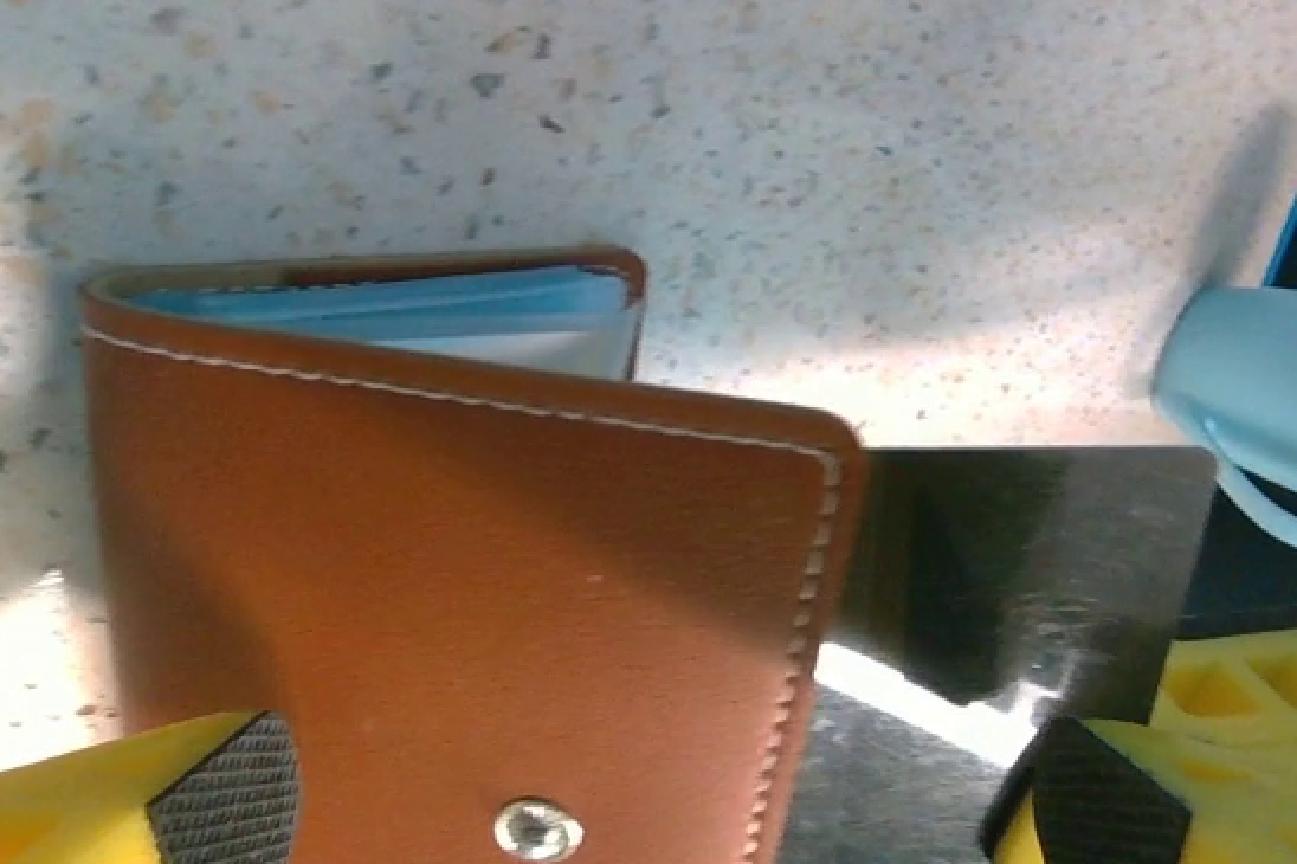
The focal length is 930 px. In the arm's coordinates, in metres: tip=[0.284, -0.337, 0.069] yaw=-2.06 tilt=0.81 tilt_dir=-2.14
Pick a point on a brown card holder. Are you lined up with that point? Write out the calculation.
Brown card holder: pixel (465, 616)
Where the gripper would land, going straight down: (650, 751)
Gap right in the image ~ -0.009 m
Gap up in the image ~ 0.013 m
Image right, in the arm's axes = (cos(yaw), sin(yaw)) = (cos(-2.06), sin(-2.06)) = (-0.470, -0.883)
Image up, in the arm's axes = (-sin(yaw), cos(yaw)) = (0.883, -0.470)
Move = gap right * image right + gap up * image up = -0.009 * (-0.470, -0.883) + 0.013 * (0.883, -0.470) = (0.016, 0.002) m
Target = tip + move = (0.284, -0.337) + (0.016, 0.002) = (0.300, -0.335) m
Length of the move = sqrt(0.016**2 + 0.002**2) = 0.016 m
Lined up (within 0.02 m)? 0.016 < 0.02, so yes
